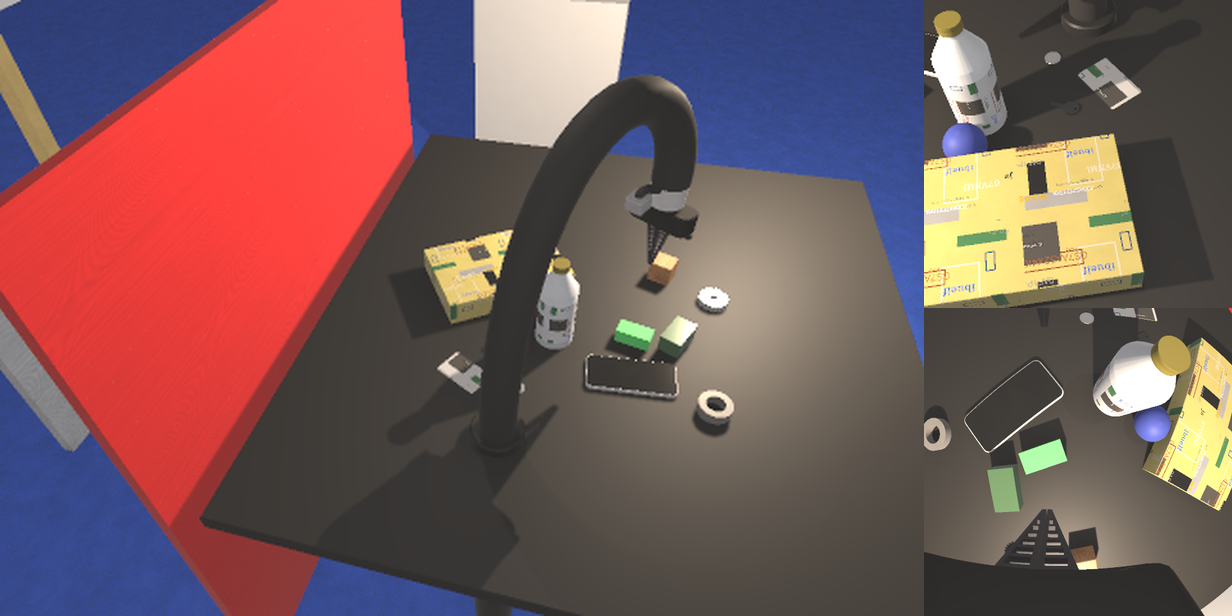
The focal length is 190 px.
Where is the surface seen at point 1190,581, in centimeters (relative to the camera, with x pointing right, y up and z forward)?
(29.5, -29.7, 37.0)

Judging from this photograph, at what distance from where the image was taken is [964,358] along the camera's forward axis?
10.12 inches

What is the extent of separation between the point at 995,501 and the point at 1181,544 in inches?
14.55

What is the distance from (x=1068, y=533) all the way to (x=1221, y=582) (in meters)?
0.522

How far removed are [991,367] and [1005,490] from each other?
0.199 m

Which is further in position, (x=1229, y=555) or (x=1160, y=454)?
(x=1229, y=555)

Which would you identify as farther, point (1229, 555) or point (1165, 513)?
point (1229, 555)

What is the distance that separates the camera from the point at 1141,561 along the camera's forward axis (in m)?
0.341

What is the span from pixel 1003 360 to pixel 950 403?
4.61 inches

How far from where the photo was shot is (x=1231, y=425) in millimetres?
268

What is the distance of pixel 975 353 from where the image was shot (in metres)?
0.258

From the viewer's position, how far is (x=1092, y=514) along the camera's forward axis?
1.035 feet

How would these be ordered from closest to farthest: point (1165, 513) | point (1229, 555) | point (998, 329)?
point (998, 329) → point (1165, 513) → point (1229, 555)

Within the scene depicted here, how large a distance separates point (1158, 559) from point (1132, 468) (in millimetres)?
210

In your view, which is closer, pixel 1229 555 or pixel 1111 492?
pixel 1111 492

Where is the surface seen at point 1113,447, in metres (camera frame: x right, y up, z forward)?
(0.056, 0.023, 0.302)

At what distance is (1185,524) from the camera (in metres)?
0.338

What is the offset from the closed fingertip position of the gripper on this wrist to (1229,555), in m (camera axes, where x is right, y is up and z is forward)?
(0.449, -0.213, 0.234)

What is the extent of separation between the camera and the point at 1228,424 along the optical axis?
0.874ft

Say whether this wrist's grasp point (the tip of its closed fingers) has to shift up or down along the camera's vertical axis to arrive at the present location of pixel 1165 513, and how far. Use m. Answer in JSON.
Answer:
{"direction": "down", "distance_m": 0.057}

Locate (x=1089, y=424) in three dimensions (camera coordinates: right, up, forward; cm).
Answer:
(1.9, 5.7, 29.4)

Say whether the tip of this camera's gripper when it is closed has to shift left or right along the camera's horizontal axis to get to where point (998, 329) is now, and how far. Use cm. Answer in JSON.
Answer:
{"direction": "left", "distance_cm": 10.6}

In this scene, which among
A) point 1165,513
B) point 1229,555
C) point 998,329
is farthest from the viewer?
point 1229,555

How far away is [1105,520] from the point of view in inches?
12.56

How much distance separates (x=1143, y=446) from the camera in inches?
12.06

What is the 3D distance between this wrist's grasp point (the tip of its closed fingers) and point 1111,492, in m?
0.189

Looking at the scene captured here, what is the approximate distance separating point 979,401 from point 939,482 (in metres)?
0.163
